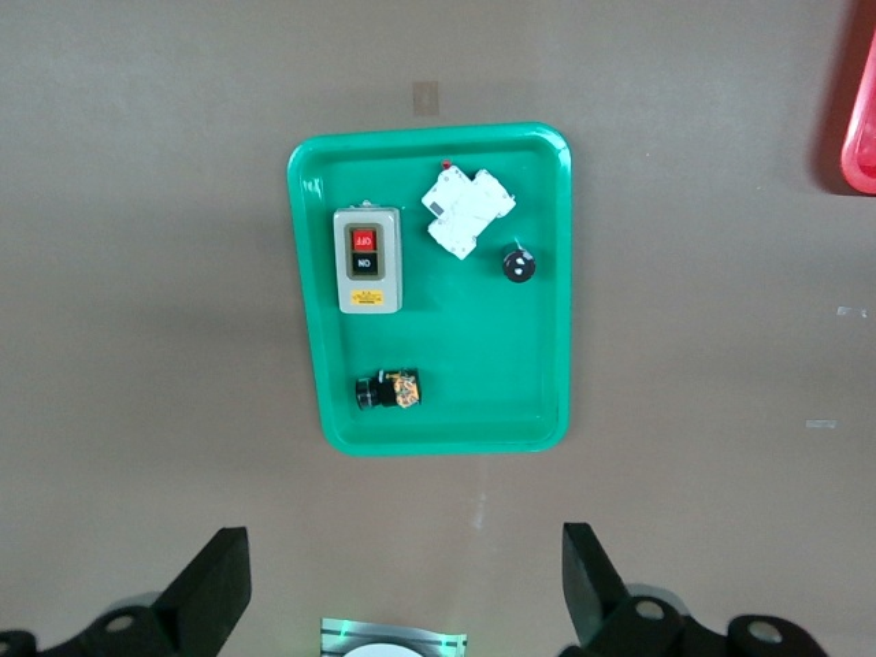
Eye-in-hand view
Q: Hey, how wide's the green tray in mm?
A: 262
